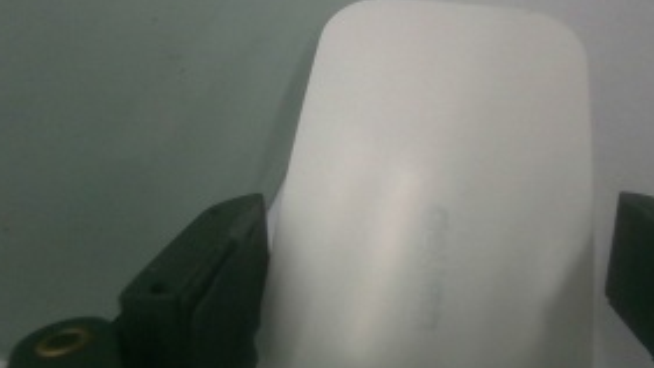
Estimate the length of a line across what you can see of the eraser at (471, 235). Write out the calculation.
Actual span: about 5.5 cm
Endpoints: (271, 235), (592, 235)
Span in the image = 592 - 271 = 321 px
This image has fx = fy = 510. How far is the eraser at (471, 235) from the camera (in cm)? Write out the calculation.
Distance = focal length * actual span / span in the image = 510 * 5.5 / 321 = 8.7 cm
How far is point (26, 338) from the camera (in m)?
0.062
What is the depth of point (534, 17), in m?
0.099
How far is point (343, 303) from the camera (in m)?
0.084
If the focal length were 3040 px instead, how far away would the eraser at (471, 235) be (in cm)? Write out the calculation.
Distance = focal length * actual span / span in the image = 3040 * 5.5 / 321 = 52.1 cm
